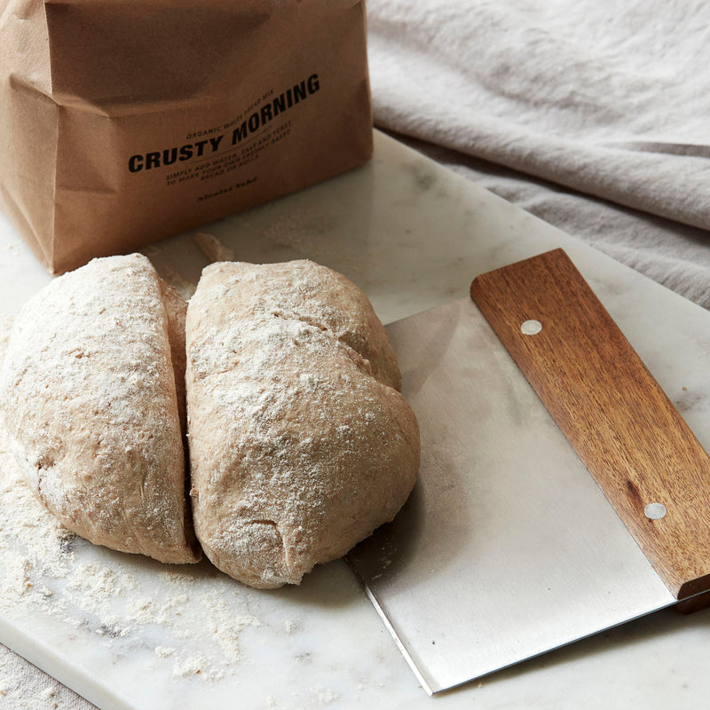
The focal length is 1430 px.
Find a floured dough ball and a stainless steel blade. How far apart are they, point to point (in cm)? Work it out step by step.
Floured dough ball: at (290, 421), depth: about 55.4 cm
Stainless steel blade: at (493, 519), depth: about 58.3 cm
Gap across the image: about 9.2 cm
Depth gap = 58.3 - 55.4 = 2.9 cm
Straight-line distance = sqrt(gap across the image^2 + depth gap^2) = sqrt(9.2^2 + 2.9^2) = 9.6 cm
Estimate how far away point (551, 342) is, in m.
0.64
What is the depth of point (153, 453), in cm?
55.5
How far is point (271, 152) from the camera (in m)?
0.72
